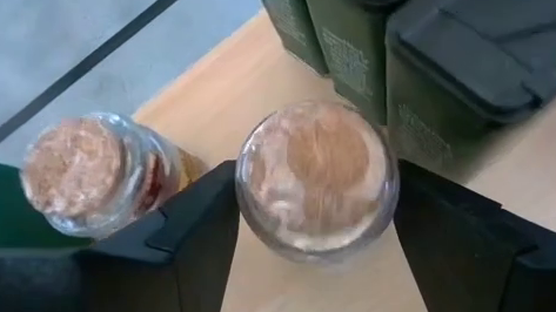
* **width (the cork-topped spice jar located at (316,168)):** 3.6 cm.
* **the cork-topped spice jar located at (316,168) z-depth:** 8.7 cm.
